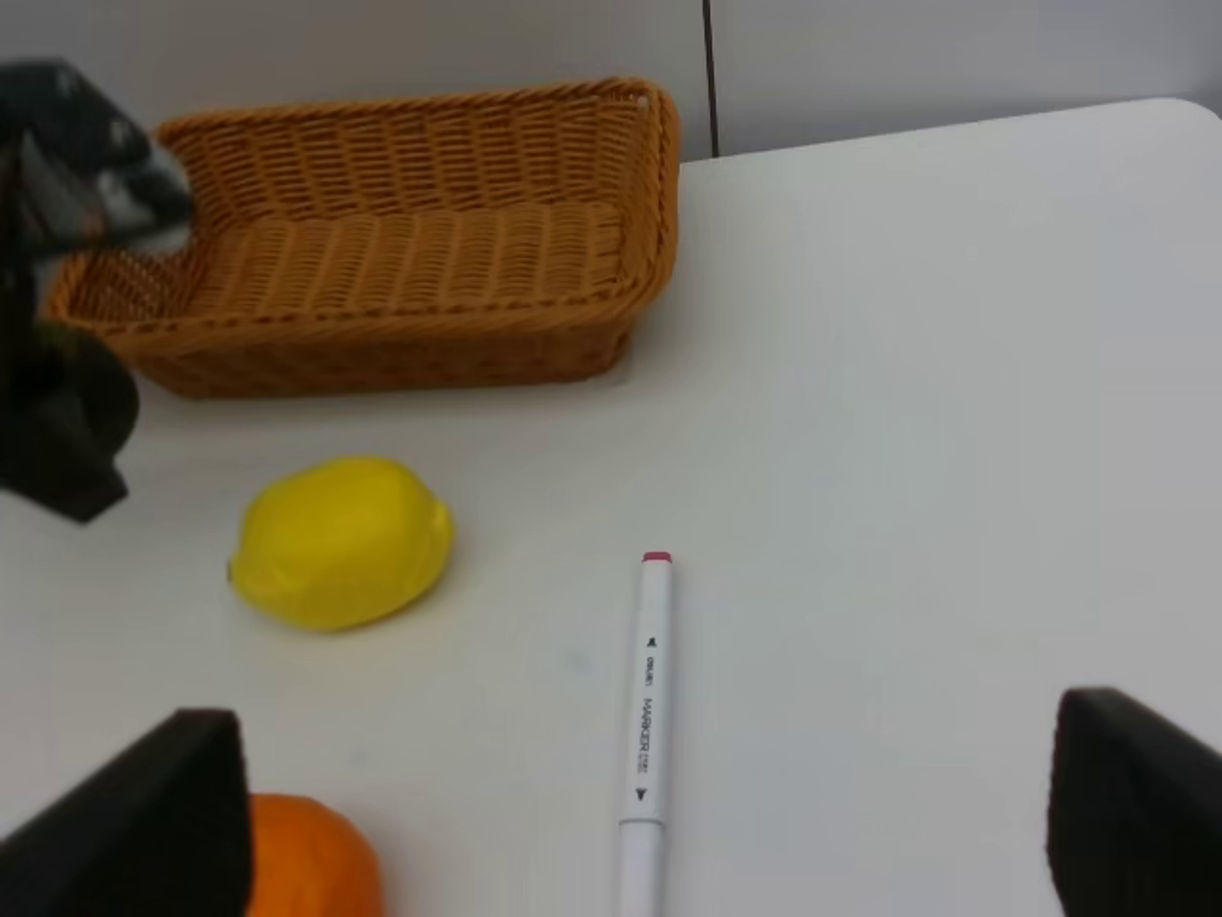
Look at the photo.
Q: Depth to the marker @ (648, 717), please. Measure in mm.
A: 415 millimeters
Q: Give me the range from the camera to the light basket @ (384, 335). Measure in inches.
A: 19.9 inches
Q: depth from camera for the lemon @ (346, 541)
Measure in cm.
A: 43.5 centimeters
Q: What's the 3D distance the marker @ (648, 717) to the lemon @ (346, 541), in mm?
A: 131 millimeters
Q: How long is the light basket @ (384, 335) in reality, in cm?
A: 30.4 centimeters
